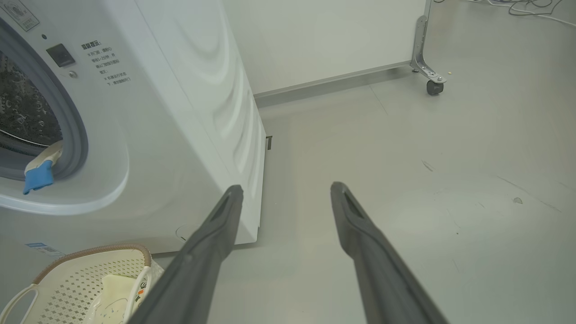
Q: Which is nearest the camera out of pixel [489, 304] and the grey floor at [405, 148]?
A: Pixel [489, 304]
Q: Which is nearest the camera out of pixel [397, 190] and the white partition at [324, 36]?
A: Pixel [397, 190]
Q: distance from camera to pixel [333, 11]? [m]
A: 0.733 metres
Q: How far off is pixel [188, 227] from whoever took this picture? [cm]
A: 45.7 centimetres
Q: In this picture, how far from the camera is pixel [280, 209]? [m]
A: 0.587 metres
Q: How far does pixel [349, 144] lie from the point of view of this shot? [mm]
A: 712 millimetres
